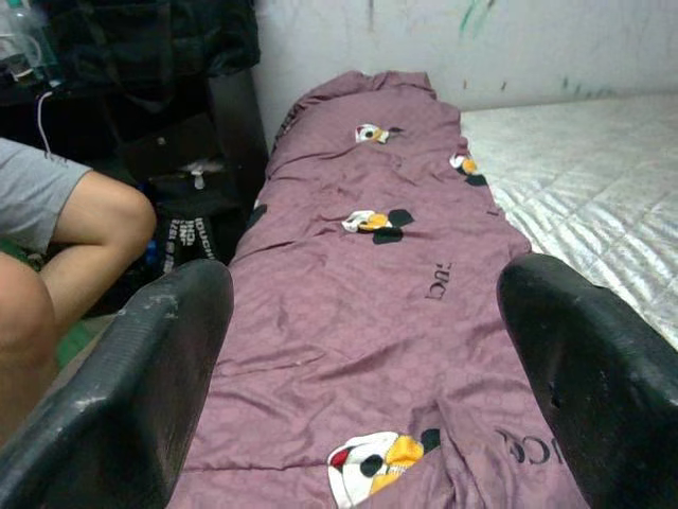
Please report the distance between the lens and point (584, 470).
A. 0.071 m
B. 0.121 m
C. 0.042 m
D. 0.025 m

A

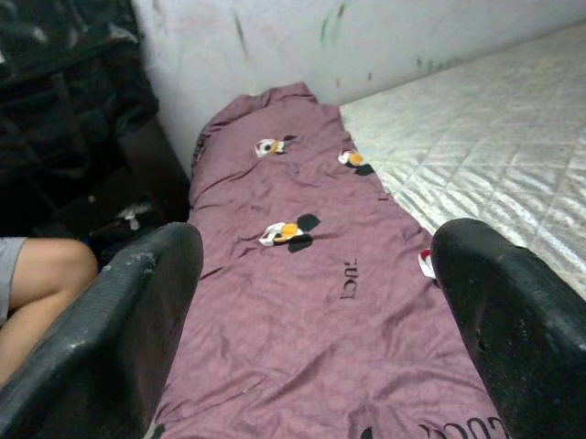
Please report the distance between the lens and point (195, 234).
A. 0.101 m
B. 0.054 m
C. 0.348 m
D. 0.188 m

A

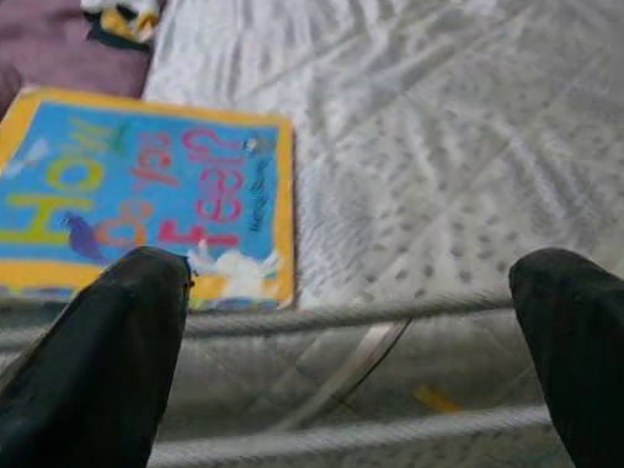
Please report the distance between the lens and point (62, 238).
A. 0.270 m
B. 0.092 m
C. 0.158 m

A

